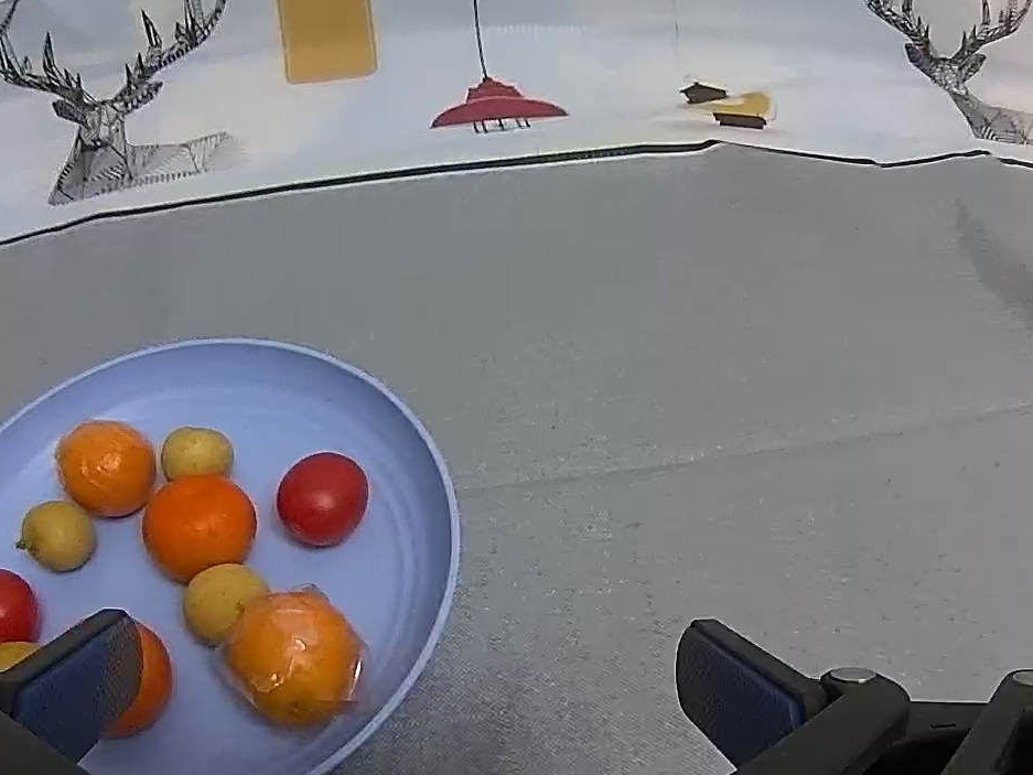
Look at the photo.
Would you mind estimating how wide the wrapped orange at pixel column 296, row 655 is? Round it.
4 centimeters
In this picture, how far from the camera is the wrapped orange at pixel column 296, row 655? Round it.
Approximately 22 centimeters.
